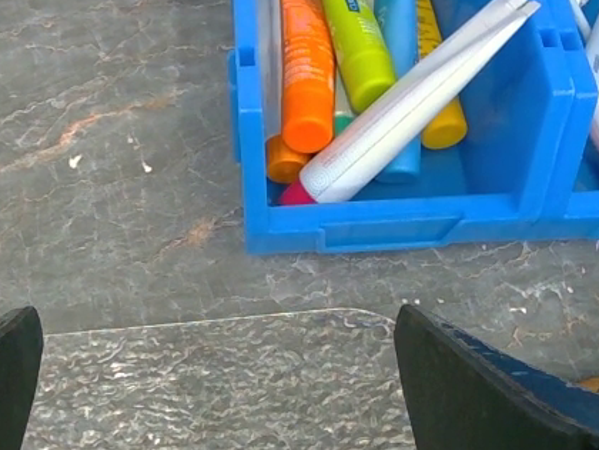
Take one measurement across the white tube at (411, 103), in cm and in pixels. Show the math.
True size ≈ 2.7 cm
Opposite edges: (394, 85), (429, 122)
Apparent size = √((429 − 394)² + (122 − 85)²) = 51 px
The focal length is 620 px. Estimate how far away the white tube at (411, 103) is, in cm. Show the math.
Depth = focal length × true size / apparent size = 620 × 2.7 / 51 = 32.8 cm
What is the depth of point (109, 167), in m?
0.396
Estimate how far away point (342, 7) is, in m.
0.366
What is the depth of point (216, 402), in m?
0.337
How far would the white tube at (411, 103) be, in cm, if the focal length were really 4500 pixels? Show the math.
Depth = focal length × true size / apparent size = 4500 × 2.7 / 51 = 238.2 cm
